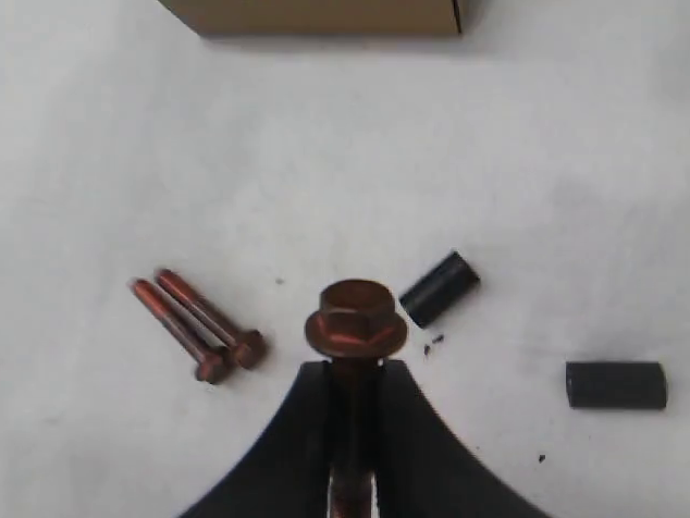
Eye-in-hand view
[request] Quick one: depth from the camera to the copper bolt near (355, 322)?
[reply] around 0.091 m
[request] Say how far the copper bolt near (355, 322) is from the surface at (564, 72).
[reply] around 0.205 m
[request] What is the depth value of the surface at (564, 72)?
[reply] around 0.242 m
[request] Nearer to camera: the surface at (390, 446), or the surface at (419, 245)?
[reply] the surface at (390, 446)
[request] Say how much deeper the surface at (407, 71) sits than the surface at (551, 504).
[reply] around 0.041 m
